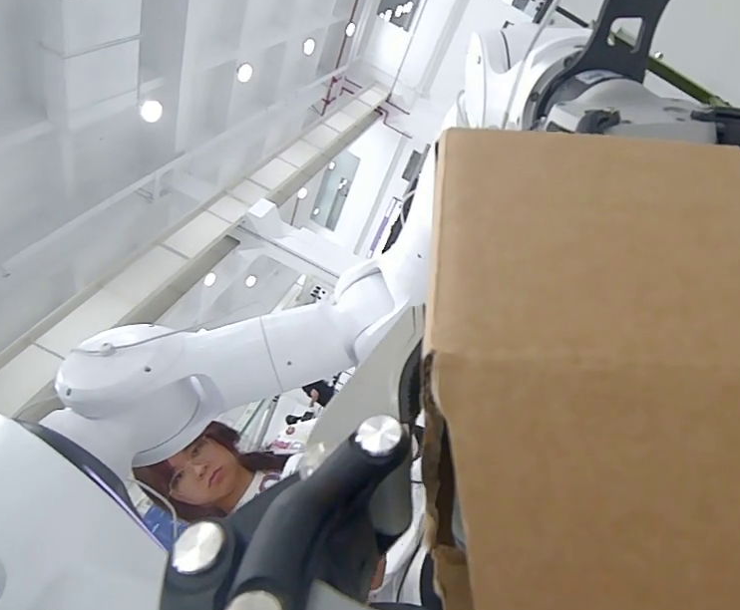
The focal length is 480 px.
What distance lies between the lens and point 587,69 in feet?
0.783

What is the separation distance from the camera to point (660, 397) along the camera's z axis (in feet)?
0.203

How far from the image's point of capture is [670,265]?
0.257 feet

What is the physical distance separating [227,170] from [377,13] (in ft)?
9.516

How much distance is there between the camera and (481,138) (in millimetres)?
116

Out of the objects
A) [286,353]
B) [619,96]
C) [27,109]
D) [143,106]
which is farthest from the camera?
[143,106]

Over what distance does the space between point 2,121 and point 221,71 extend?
214.8cm

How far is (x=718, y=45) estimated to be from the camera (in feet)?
3.478

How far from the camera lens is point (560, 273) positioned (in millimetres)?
79

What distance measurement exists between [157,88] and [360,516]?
5.643m

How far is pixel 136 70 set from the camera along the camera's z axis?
4605 millimetres

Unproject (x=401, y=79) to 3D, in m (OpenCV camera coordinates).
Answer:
(0.385, -2.963, 6.097)

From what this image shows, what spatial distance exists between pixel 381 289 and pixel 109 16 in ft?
15.789

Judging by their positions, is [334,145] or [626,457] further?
[334,145]

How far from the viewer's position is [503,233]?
0.089m

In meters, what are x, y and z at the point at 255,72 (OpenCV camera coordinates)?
(-1.339, -2.747, 5.738)

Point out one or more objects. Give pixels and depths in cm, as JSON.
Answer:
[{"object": "carton", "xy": [674, 414], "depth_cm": 6.1}]

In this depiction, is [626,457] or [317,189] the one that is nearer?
[626,457]
